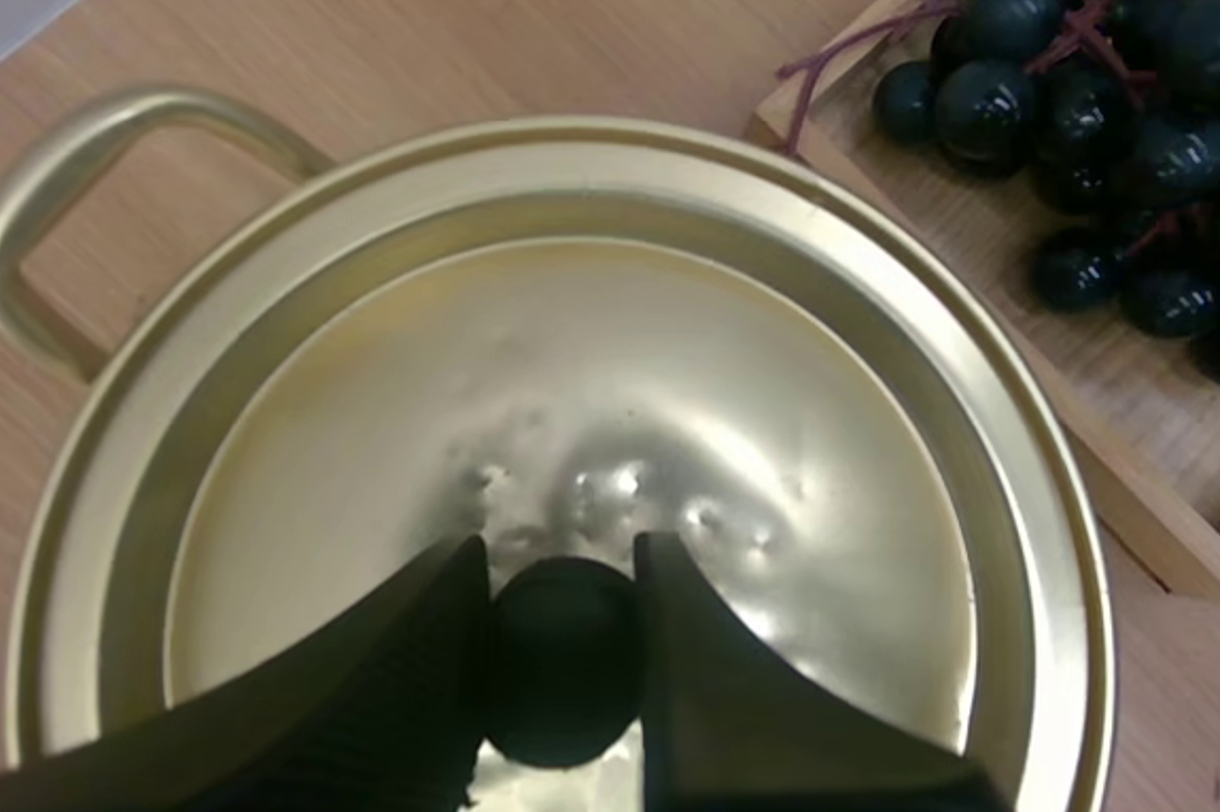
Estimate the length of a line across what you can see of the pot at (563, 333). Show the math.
Physical size ≈ 16.2 cm
Opposite edges: (83, 411), (1096, 540)
Size in the image = √((1096 - 83)² + (540 - 411)²) = 1021 px
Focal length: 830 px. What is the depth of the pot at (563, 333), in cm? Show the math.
Distance from the camera = focal length · physical size / size in the image = 830 · 16.2 / 1021 = 13.2 cm
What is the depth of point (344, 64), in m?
0.22
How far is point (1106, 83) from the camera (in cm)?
17.7
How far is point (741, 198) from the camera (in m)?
0.14
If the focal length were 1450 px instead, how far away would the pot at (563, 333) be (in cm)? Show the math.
Distance from the camera = focal length · physical size / size in the image = 1450 · 16.2 / 1021 = 23.0 cm
